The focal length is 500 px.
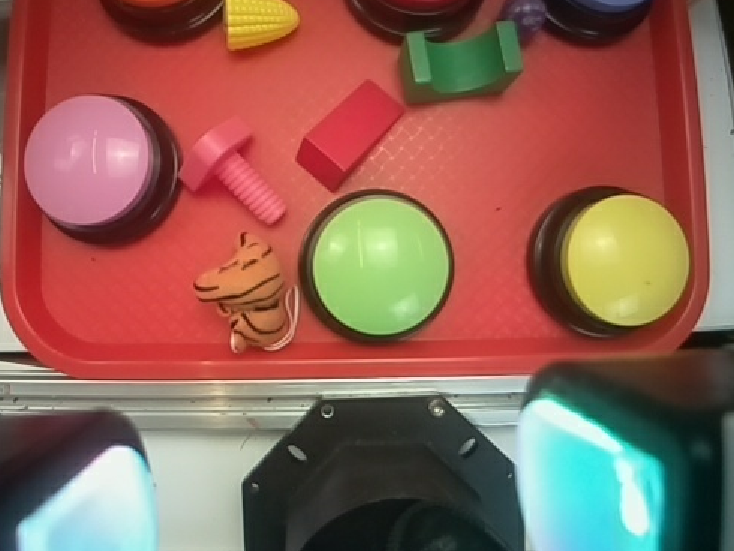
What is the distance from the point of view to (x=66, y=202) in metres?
0.246

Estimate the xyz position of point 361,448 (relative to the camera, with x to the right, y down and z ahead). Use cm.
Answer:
(-0.3, 9.1, 26.1)

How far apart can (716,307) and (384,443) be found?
0.739ft

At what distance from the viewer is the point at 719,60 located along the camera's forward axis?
12.28 inches

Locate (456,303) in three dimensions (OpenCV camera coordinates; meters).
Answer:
(0.052, 0.016, 0.291)

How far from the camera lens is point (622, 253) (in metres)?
0.267

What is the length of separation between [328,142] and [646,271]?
0.185 metres

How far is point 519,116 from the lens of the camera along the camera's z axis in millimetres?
296

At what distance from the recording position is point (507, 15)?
27.7 centimetres

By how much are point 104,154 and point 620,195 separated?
278 mm

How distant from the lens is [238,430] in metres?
0.280

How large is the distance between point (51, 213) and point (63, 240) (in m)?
0.034

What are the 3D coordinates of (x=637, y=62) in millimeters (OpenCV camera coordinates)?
(169, -133, 303)

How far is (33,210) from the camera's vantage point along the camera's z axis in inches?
10.71

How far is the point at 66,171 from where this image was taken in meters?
0.245

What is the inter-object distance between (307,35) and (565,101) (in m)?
0.160

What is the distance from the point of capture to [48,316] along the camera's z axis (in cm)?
27.4

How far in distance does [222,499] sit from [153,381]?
7.9cm
